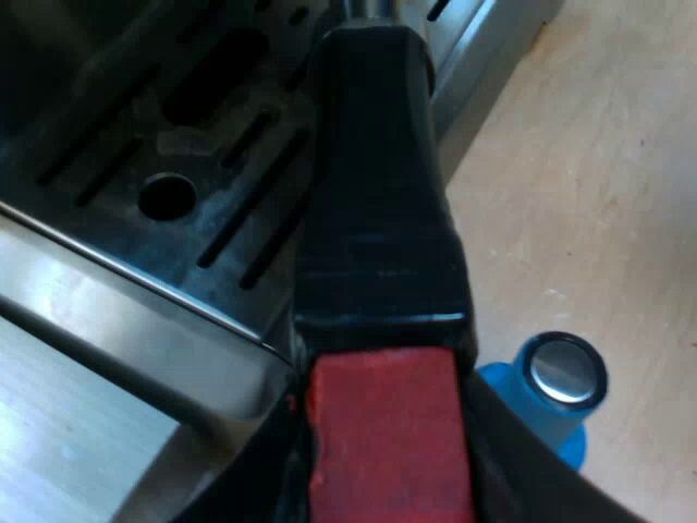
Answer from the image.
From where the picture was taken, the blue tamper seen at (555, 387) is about 180 millimeters away.
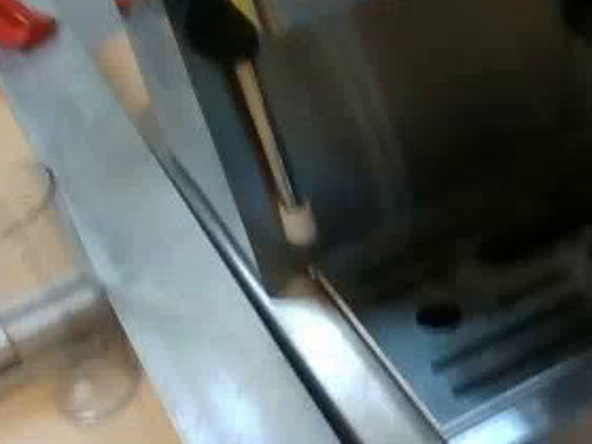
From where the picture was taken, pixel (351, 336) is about 494 millimeters away.
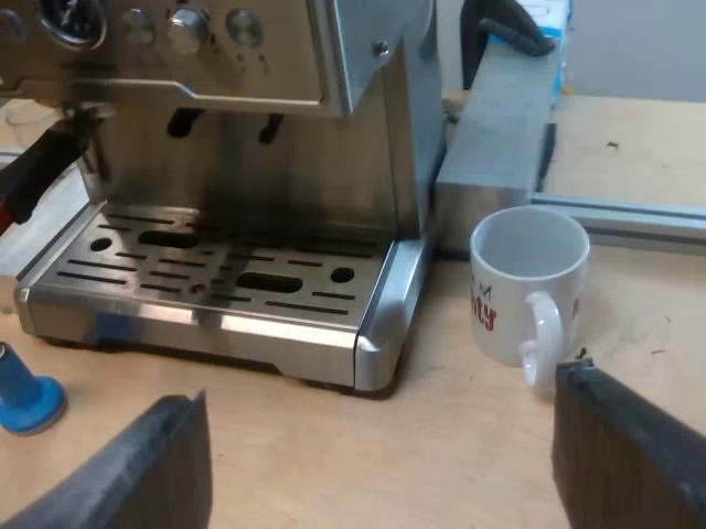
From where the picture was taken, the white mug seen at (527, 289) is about 451 millimeters away.
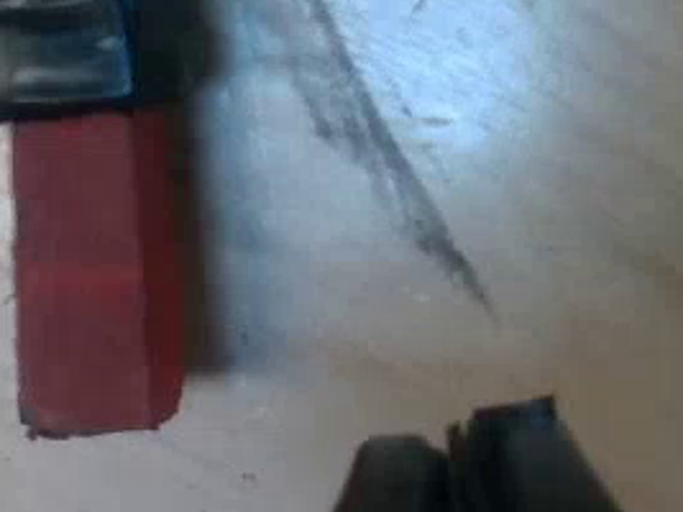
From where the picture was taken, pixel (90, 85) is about 225 millimeters away.
